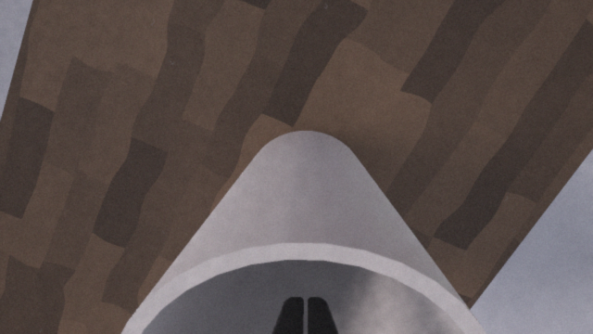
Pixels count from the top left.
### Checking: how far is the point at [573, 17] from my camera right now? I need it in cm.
16.0 centimetres

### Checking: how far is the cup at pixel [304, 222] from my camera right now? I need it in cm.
7.6 centimetres

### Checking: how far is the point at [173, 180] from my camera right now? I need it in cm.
18.5 centimetres

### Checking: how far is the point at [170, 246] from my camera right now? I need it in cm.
19.6 centimetres

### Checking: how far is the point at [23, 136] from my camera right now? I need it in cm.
18.0 centimetres

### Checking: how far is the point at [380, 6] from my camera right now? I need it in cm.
16.0 centimetres

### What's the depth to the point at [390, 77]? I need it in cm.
16.9 centimetres

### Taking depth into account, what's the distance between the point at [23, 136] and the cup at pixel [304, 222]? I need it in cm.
15.7 centimetres

